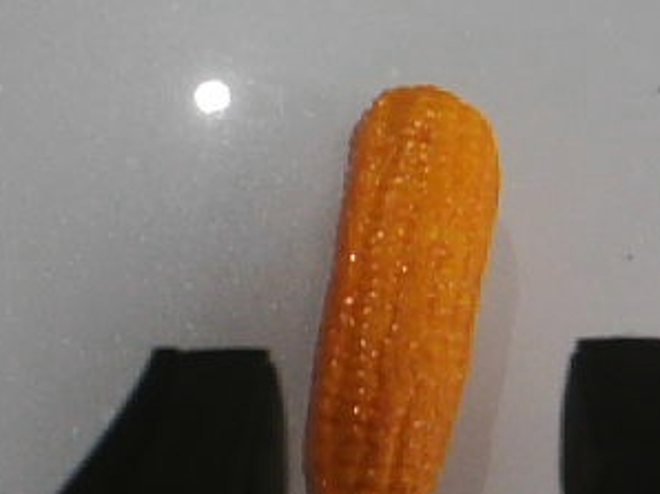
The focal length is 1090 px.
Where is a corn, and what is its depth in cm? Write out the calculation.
Position in the image: (421, 176)
Endpoints: (323, 315), (469, 339)
Apparent size = √((469 - 323)² + (339 - 315)²) = 148 px
Real size ≈ 4.0 cm
Distance = focal length · real size / apparent size = 1090 · 4.0 / 148 = 29.5 cm
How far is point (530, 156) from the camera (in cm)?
35.8
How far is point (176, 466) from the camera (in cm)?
9.4
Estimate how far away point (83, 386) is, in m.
0.32
